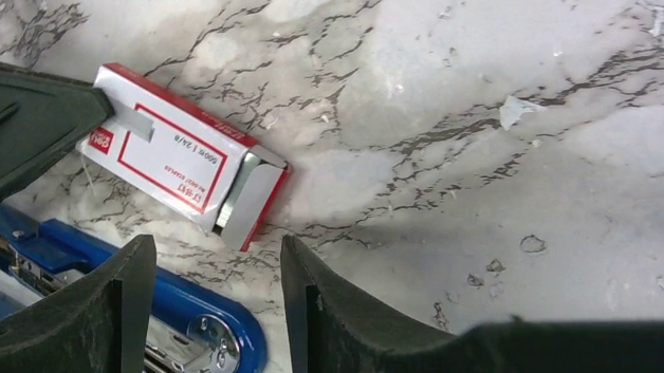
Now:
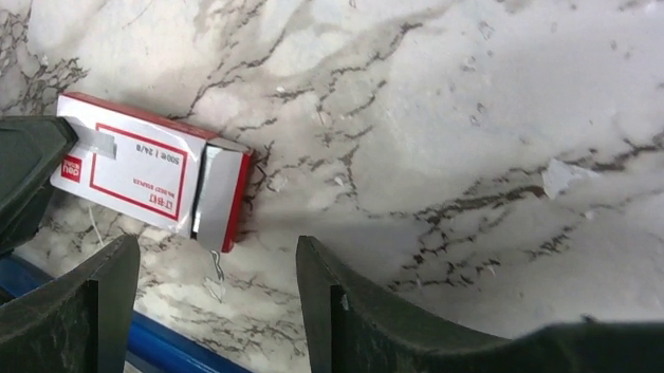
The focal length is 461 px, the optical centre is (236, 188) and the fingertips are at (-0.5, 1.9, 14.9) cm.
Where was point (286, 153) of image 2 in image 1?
[278, 94]
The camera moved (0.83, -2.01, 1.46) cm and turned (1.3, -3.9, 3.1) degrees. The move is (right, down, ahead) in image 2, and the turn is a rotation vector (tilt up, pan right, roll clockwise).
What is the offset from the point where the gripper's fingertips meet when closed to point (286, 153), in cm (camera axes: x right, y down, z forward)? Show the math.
Match in image 1: (278, 94)
Lens distortion: small
With the camera's turn undone = (278, 94) rotated by (-1.3, 3.9, -3.1) degrees = (305, 101)
Parallax in y = 101 − 153 = -52 px
Pixels from centre = 101 − 188 = -87 px
Depth = (focal length × move down − pixels from centre × move ahead) ÷ parallax = (461 × (-2.01) − (-87) × 1.46) ÷ (-52) = (-926.61 − (-127.02)) ÷ (-52) = -799.59 ÷ (-52) = 15.4 cm
Right of the camera = (x − centre x) × depth ÷ focal length = (286 − 236) × 15.4 ÷ 461 = 1.7 cm
Down from the camera = (y − centre y) × depth ÷ focal length = (153 − 188) × 15.4 ÷ 461 = -1.2 cm
Offset = (right, down, depth) − fingertips = (1.7, -1.2, 15.4) − (-0.5, 1.9, 14.9) = (2.2, -3.1, 0.5) cm
Is that point where the fingertips would close? no
